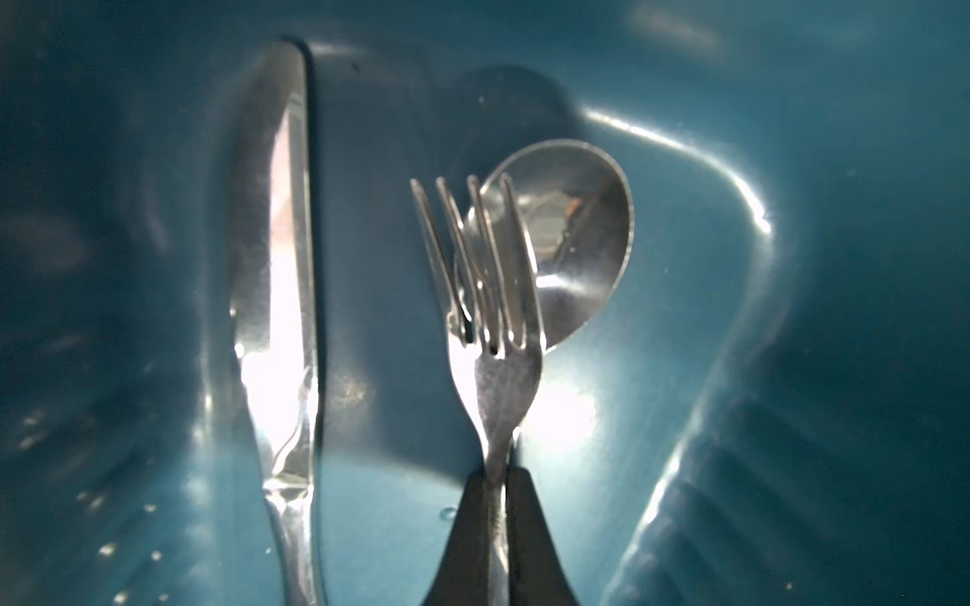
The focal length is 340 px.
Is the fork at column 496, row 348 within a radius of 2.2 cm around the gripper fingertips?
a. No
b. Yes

a

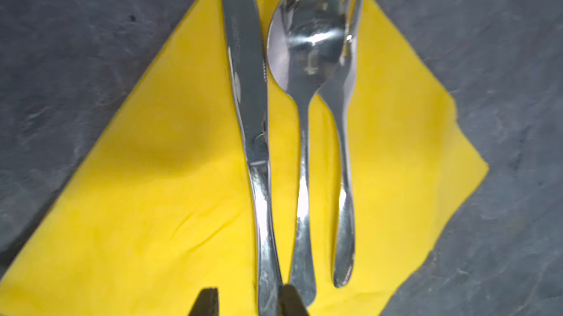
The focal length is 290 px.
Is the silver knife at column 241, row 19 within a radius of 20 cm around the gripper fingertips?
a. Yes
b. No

a

